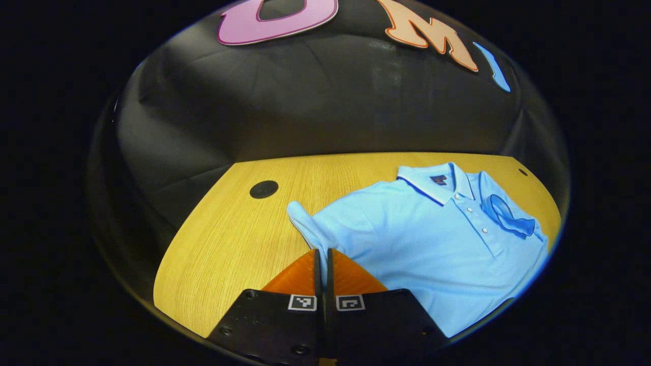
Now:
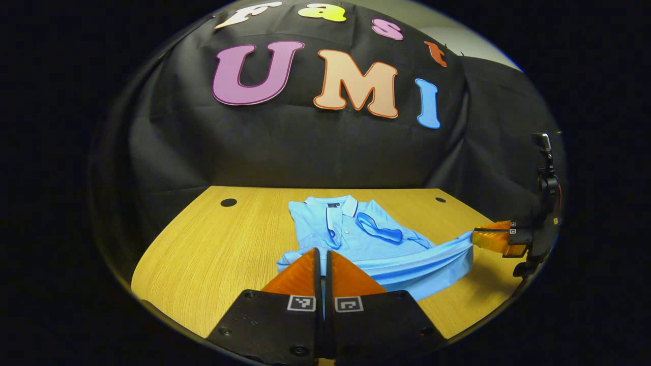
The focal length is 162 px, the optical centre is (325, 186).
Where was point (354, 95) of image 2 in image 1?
[432, 38]
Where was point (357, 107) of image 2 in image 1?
[440, 50]
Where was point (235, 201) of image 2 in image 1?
[275, 185]
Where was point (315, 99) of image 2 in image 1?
[388, 31]
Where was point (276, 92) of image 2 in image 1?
[327, 17]
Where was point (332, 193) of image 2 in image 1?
[424, 160]
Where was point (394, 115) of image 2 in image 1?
[476, 68]
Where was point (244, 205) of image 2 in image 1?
[292, 189]
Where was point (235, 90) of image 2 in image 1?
[254, 28]
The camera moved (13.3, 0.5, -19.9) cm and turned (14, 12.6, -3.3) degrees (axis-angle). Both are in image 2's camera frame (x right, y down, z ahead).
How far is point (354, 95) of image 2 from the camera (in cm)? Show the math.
Match in image 1: (432, 38)
Lens distortion: too large to triangulate
Depth ≈ 48.4 cm
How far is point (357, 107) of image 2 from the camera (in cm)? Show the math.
Match in image 1: (440, 50)
Lens distortion: too large to triangulate
Depth ≈ 50.3 cm
